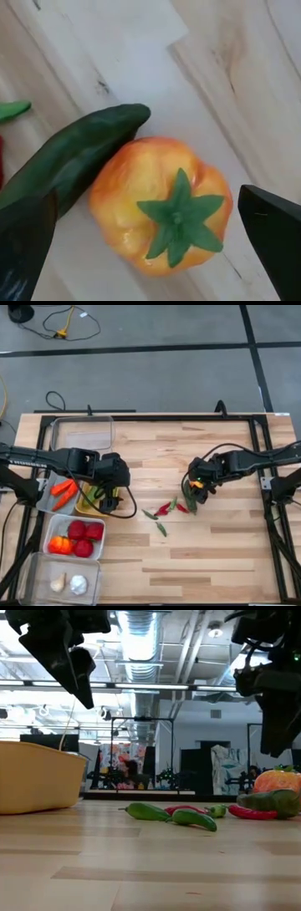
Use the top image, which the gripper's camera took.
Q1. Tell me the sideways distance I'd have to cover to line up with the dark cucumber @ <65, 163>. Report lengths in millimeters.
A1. 48 mm to the left

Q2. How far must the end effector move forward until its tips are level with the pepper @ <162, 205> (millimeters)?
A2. About 18 mm

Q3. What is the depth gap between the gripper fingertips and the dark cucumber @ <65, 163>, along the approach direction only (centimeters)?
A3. About 6 cm

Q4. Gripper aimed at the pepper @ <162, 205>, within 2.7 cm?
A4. Yes

